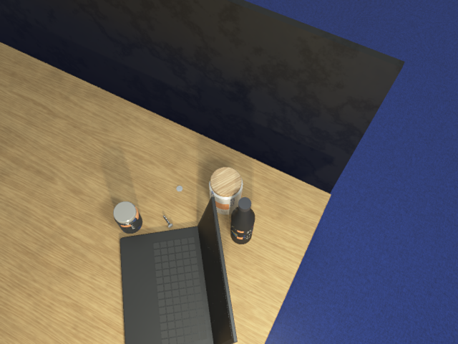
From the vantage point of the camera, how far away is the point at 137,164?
1268 millimetres

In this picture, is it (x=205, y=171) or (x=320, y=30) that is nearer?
(x=320, y=30)

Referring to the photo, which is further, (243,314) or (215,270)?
(243,314)

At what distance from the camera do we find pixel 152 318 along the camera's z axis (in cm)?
106.6

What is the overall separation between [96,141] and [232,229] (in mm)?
523

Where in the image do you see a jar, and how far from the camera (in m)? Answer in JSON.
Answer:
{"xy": [225, 189], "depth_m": 1.083}

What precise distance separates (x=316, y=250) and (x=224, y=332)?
0.941 meters

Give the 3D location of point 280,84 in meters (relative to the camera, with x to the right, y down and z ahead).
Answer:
(0.146, -0.248, 1.209)

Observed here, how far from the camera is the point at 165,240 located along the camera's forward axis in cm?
115.5

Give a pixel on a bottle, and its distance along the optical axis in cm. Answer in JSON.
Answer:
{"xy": [242, 222], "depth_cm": 102.3}

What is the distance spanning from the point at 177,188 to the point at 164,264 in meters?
0.224

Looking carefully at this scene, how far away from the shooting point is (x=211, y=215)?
1.007 metres

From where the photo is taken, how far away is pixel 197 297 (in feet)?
3.571

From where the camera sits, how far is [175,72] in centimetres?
141.7

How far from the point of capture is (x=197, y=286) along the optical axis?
1102mm

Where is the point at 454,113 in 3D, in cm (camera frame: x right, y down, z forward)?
(111.7, -29.0, 210.4)

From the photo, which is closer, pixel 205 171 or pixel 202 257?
pixel 202 257

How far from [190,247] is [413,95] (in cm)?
156.2

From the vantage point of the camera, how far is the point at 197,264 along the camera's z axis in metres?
1.127
